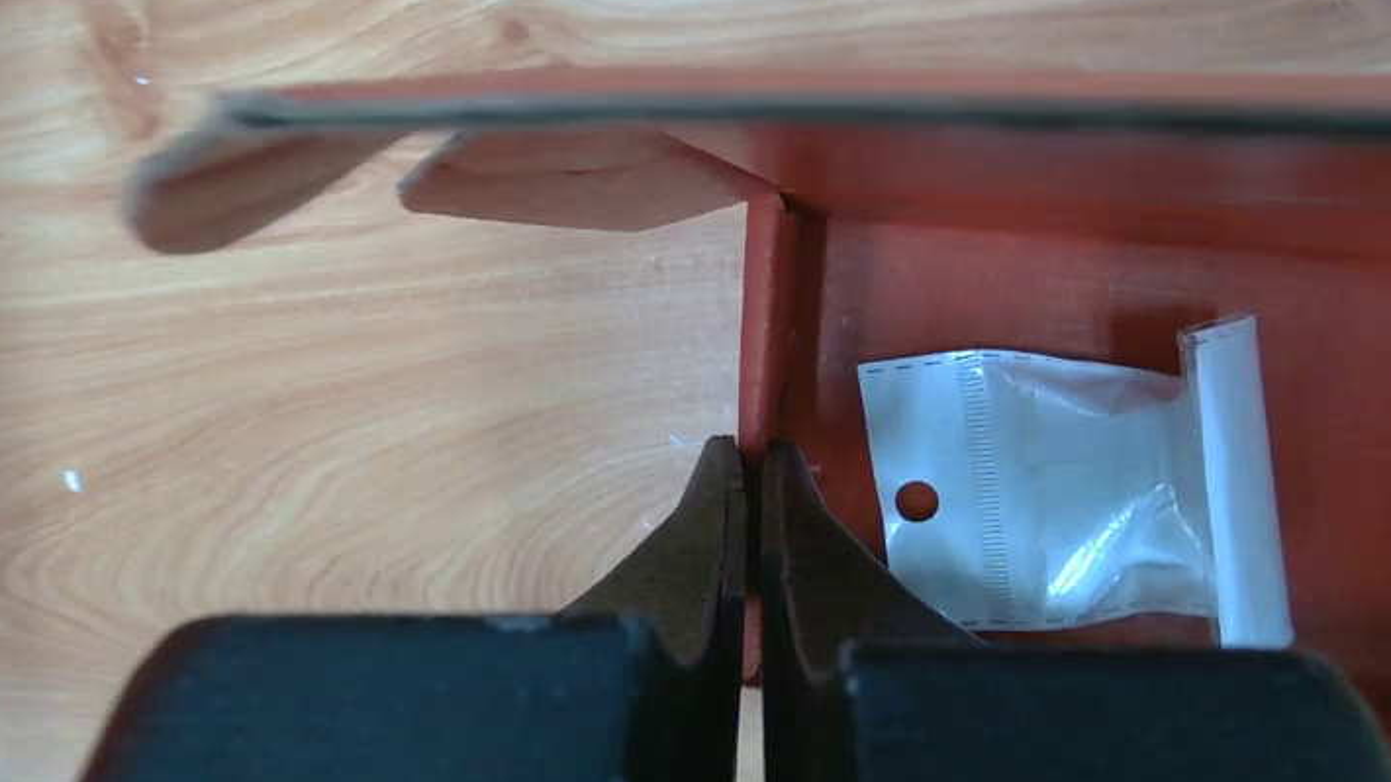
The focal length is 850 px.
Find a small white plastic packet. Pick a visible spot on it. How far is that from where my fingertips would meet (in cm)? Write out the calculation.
Where the fingertips would meet: pixel (755, 458), depth ~ 14.9 cm
Small white plastic packet: pixel (1080, 469), depth ~ 14.0 cm
Ahead = object depth - fingertip depth = 14.0 - 14.9 = -0.9 cm
Right of the fingertips ~ 5.4 cm
Down from the fingertips ~ 0.1 cm
Total distance = sqrt(ahead**2 + right**2 + down**2) = sqrt((-0.9)**2 + 5.4**2 + 0.1**2) = 5.5 cm
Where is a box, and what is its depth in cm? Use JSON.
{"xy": [1033, 212], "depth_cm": 13.9}
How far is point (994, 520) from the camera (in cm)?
14.5
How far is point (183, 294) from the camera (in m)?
0.184
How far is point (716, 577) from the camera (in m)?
0.087
